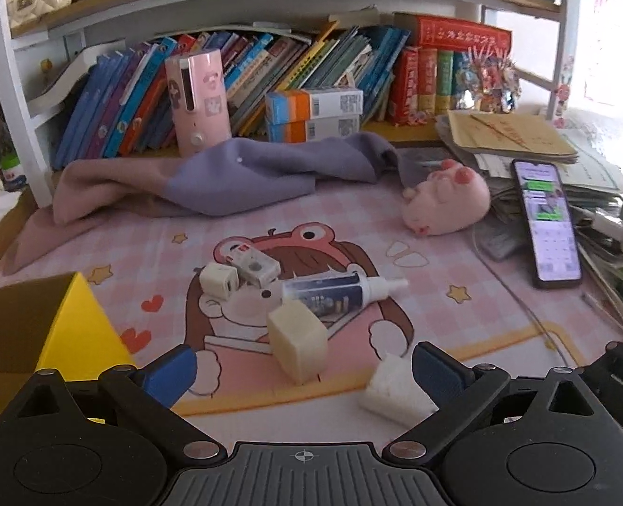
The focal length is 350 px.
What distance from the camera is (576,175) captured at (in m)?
0.37

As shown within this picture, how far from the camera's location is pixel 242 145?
0.44m

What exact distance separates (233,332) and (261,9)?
22.95 inches

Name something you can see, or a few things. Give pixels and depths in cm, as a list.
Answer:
- yellow box (83,333): 18.5 cm
- cream block (298,342): 23.2 cm
- tube (338,295): 29.6 cm
- white plug (392,392): 22.3 cm

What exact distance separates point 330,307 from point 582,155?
1.488 feet

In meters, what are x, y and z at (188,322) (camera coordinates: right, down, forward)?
(-0.114, 0.064, 0.308)

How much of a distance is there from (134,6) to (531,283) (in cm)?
68.2

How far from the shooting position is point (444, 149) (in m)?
0.54

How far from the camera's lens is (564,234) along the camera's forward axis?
1.102ft

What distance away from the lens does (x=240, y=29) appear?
0.45 m

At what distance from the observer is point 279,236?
0.41 m

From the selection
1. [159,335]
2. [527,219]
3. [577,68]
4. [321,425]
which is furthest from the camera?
[577,68]

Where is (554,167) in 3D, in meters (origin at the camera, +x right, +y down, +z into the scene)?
(0.311, -0.112, 0.363)

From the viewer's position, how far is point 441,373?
0.352 ft

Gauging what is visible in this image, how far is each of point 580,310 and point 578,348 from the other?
58 mm

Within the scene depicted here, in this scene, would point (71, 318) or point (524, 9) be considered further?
point (524, 9)

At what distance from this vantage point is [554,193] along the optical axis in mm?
352

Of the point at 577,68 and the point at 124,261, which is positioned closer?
the point at 124,261
